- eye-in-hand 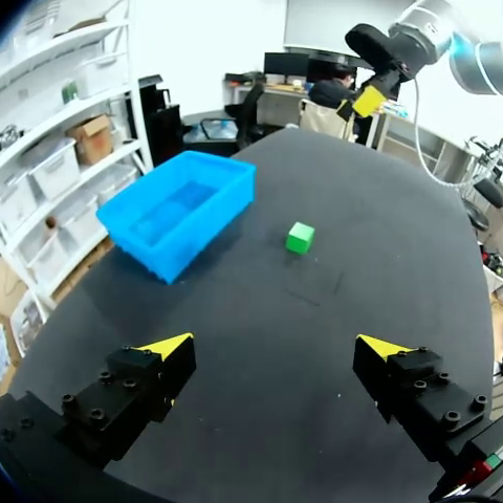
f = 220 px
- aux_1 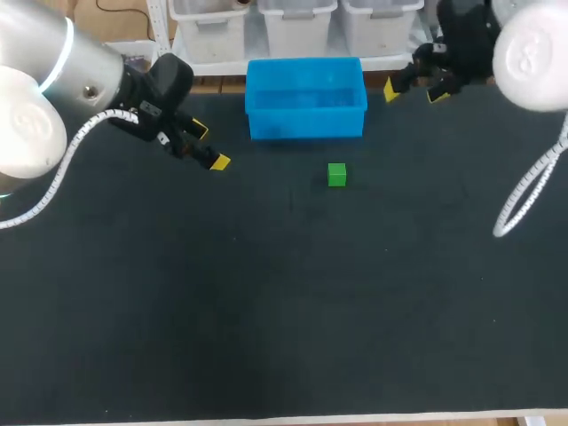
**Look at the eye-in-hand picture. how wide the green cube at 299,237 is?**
The true width of the green cube at 299,237 is 3.7 cm.

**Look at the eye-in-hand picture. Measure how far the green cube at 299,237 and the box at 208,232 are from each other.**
Going straight from the green cube at 299,237 to the box at 208,232 covers 13.0 cm.

